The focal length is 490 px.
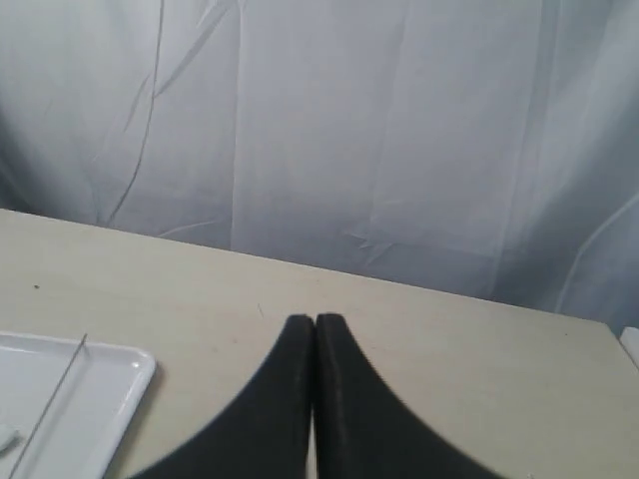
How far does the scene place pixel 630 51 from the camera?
653mm

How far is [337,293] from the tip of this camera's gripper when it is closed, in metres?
0.567

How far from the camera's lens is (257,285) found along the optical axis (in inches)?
26.54

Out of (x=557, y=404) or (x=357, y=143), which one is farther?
(x=357, y=143)

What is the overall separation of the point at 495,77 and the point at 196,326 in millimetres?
520

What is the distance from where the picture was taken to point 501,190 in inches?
30.07

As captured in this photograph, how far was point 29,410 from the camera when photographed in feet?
1.424

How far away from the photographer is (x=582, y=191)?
29.44 inches

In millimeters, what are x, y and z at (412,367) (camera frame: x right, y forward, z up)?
(107, 558, -169)

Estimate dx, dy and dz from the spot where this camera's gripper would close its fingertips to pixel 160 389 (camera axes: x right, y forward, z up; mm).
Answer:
(-152, 359, -134)

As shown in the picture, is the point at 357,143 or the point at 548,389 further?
the point at 357,143

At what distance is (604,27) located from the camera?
2.116ft

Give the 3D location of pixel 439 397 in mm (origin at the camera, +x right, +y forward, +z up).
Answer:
(128, 520, -188)

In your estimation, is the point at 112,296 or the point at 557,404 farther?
the point at 112,296

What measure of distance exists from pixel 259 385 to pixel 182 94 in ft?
2.466

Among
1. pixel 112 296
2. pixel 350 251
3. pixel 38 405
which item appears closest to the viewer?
pixel 38 405

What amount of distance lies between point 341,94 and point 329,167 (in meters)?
0.118

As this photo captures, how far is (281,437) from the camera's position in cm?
6.8

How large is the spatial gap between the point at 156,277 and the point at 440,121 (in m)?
0.461

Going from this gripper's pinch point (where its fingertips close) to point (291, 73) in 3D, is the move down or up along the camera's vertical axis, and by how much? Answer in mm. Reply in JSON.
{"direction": "up", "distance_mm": 246}

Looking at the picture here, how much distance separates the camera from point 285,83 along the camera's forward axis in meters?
0.735

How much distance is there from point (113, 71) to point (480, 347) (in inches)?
26.49

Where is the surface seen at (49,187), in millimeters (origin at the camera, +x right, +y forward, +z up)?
(-489, 905, 57)

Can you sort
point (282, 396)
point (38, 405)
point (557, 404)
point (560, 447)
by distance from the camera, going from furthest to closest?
point (557, 404) > point (560, 447) > point (38, 405) > point (282, 396)

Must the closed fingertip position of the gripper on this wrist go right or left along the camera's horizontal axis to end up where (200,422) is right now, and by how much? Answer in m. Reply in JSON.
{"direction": "left", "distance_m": 0.106}

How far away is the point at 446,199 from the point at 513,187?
0.100 metres

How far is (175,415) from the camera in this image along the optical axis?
1.487 ft
